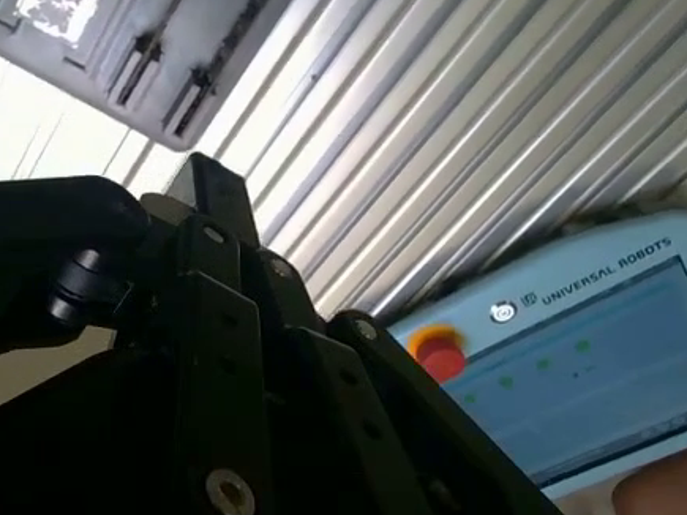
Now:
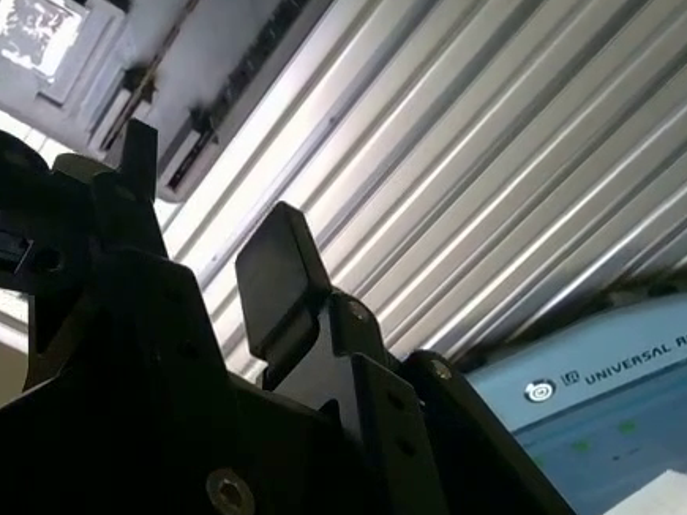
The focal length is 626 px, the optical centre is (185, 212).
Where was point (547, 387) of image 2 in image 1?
[509, 308]
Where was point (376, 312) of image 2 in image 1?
[360, 247]
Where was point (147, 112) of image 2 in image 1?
[156, 72]
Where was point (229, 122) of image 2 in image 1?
[225, 77]
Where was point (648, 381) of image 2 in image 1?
[599, 301]
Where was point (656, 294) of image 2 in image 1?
[601, 223]
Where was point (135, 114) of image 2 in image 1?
[145, 72]
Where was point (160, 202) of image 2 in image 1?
[168, 152]
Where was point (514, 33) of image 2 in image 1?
out of view
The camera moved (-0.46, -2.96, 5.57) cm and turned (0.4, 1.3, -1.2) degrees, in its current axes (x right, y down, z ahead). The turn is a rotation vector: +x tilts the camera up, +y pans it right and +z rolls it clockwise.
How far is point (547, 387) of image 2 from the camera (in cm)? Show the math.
Same point in image 1: (509, 308)
Lens distortion: small
With the camera's turn undone = (509, 308) rotated by (-0.4, -1.3, 1.2) degrees = (489, 318)
Parallax in y = 318 - 387 = -69 px
Pixels from centre = 318 - 212 = 106 px
Depth = (focal length * move down - pixels from centre * move ahead) / parallax = (626 * (-2.96) - 106 * 5.57) / (-69) = (-1852.96 - 590.42) / (-69) = -2443.38 / (-69) = 35.4 cm
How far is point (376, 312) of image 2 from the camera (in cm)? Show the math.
Same point in image 1: (360, 247)
Lens distortion: small
With the camera's turn undone = (360, 247) rotated by (-0.4, -1.3, 1.2) degrees = (344, 255)
Parallax in y = 255 - 312 = -57 px
Pixels from centre = 255 - 212 = 43 px
Depth = (focal length * move down - pixels from centre * move ahead) / parallax = (626 * (-2.96) - 43 * 5.57) / (-57) = (-1852.96 - 239.51) / (-57) = -2092.47 / (-57) = 36.7 cm
